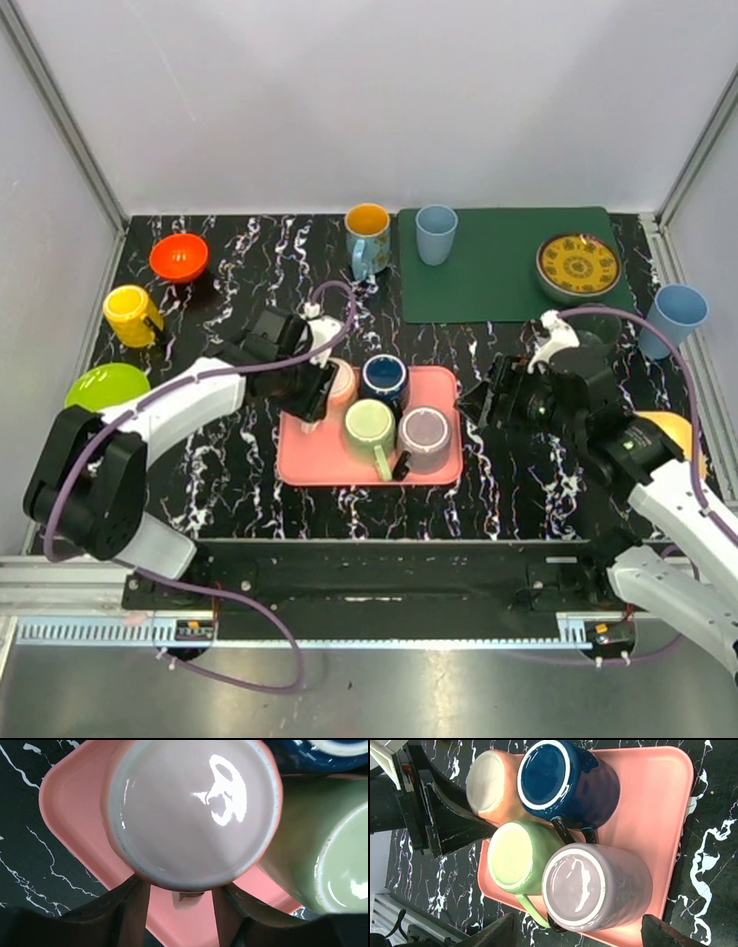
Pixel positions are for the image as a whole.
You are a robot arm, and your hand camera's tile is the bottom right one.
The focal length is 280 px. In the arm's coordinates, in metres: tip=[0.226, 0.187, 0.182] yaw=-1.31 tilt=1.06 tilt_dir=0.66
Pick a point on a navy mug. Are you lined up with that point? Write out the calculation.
Navy mug: pixel (564, 782)
Spot straight below the gripper: (673, 910)
Error right in the picture ≈ -0.071 m
Error up in the picture ≈ 0.122 m
Picture right, in the arm's axes = (cos(yaw), sin(yaw)) = (cos(-1.31), sin(-1.31)) = (0.258, -0.966)
Picture up, in the arm's axes = (-sin(yaw), cos(yaw)) = (0.966, 0.258)
Move = error right · picture right + error up · picture up = -0.071 · (0.258, -0.966) + 0.122 · (0.966, 0.258) = (0.100, 0.100) m
Target = tip + move = (0.226, 0.187) + (0.100, 0.100) = (0.326, 0.287) m
Length of the move = √(0.100² + 0.100²) = 0.141 m
Lined up (within 0.02 m)? 0.141 ≥ 0.02, so no
